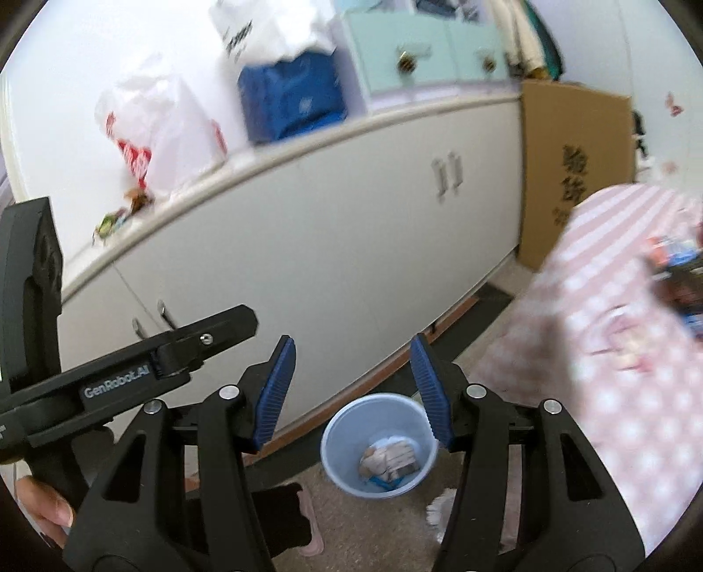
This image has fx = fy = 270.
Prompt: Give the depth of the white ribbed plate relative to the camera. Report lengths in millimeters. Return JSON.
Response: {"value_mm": null}

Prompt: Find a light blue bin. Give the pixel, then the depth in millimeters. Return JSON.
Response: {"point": [338, 458], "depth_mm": 540}

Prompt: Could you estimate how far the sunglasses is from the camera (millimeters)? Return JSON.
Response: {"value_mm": null}

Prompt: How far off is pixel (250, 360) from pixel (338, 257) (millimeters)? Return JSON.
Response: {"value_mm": 309}

